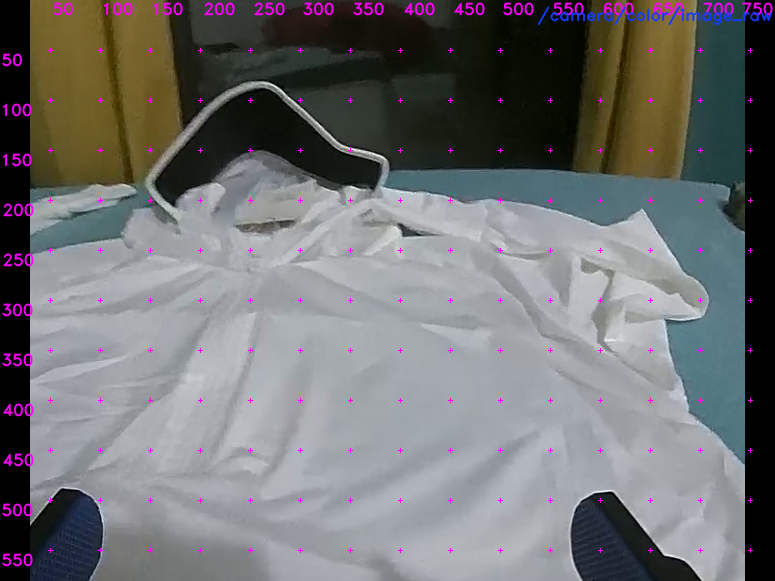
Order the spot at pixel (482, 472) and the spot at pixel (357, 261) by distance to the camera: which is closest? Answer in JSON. {"value": "spot at pixel (482, 472)"}
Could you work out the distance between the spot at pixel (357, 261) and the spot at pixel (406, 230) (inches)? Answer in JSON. {"value_in": 2.7}
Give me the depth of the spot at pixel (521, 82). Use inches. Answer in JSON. {"value_in": 43.5}
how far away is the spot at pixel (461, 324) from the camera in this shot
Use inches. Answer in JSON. {"value_in": 12.5}
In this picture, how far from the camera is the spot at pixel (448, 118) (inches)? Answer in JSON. {"value_in": 45.7}
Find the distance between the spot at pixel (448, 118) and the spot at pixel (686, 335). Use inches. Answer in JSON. {"value_in": 37.1}
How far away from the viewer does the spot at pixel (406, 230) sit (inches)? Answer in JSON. {"value_in": 17.1}
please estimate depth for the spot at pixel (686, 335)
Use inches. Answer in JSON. {"value_in": 12.1}
